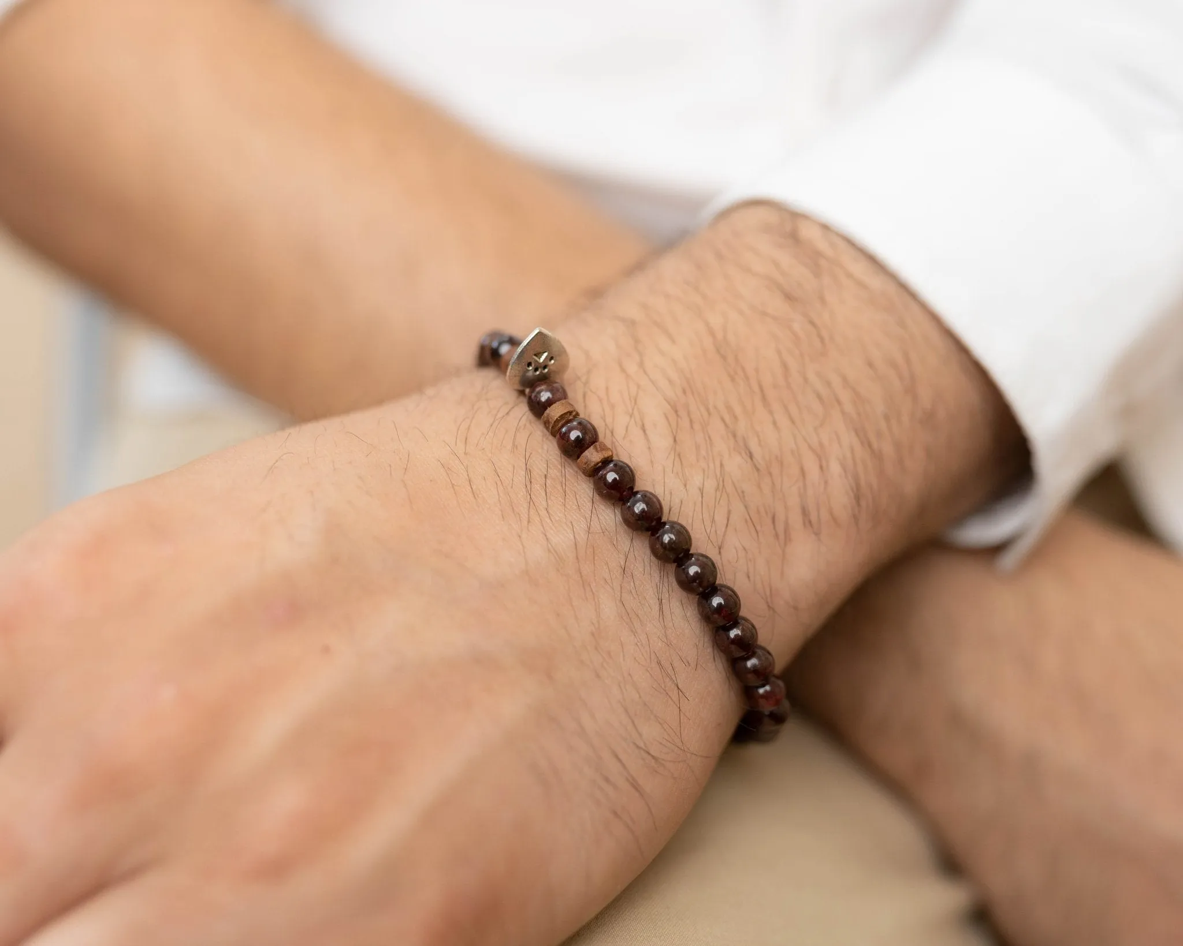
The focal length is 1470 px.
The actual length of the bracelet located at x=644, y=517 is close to 6 centimeters.
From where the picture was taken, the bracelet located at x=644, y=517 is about 19 centimeters away.
